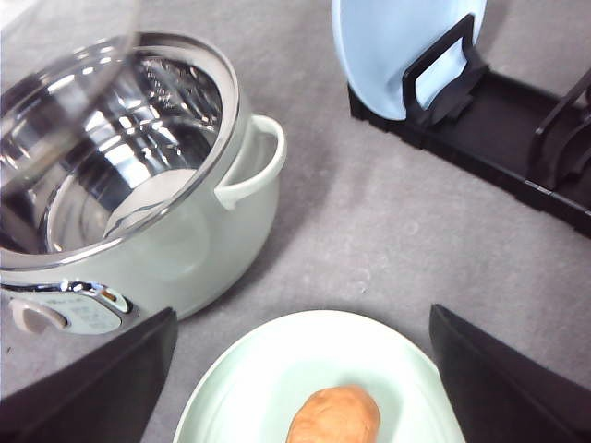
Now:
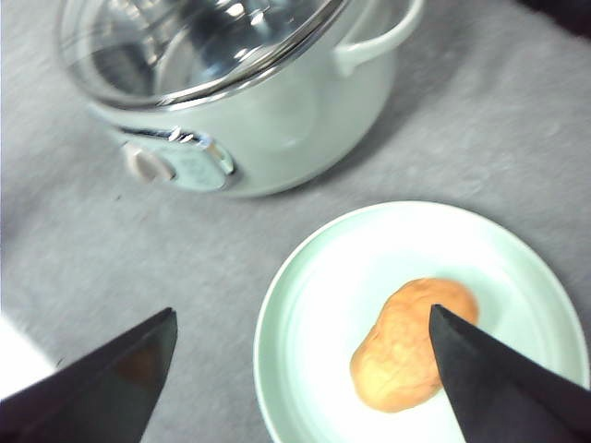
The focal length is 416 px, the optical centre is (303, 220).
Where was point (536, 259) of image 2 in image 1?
[418, 351]
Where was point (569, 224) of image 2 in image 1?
hidden
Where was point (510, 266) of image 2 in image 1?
[400, 359]
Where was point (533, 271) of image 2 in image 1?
[419, 362]
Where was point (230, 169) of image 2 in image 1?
[124, 309]
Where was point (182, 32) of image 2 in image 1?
[70, 178]
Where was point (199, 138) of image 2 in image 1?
[88, 287]
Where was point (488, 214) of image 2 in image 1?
[376, 311]
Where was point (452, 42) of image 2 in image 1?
[324, 162]
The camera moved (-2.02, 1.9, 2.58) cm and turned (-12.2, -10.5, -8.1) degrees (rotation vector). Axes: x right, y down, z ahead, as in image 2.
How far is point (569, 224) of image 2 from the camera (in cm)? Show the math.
Same point in image 1: hidden, so can't triangulate
Depth by eye ≈ 28.9 cm
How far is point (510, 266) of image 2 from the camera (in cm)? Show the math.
Same point in image 1: (400, 359)
Lens distortion: small
Corrected for the turn = (400, 359) rotated by (12.2, 10.5, 8.1) degrees = (463, 288)
Shift in x = 463 - 510 = -47 px
Pixels from centre = 463 - 303 = 160 px
Depth = (focal length · move right - pixels from centre · move ahead) / shift = (416 · (-2.02) - 160 · 2.58) / (-47) = (-840.32 - 412.8) / (-47) = -1253.12 / (-47) = 26.7 cm
